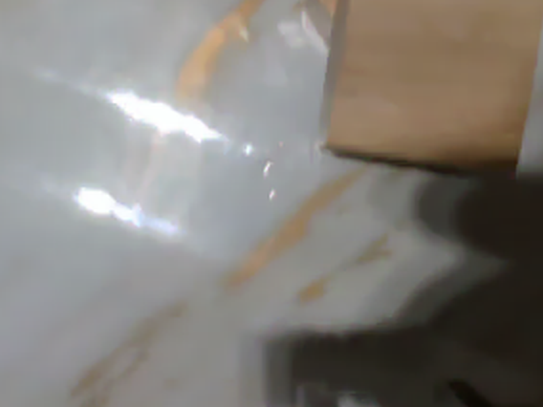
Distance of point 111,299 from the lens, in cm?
32.4 cm
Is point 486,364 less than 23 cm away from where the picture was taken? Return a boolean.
False
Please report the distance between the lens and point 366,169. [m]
0.322 m
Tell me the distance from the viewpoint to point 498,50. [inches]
8.9 in
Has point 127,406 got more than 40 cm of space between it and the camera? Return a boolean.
False
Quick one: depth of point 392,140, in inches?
8.9 in
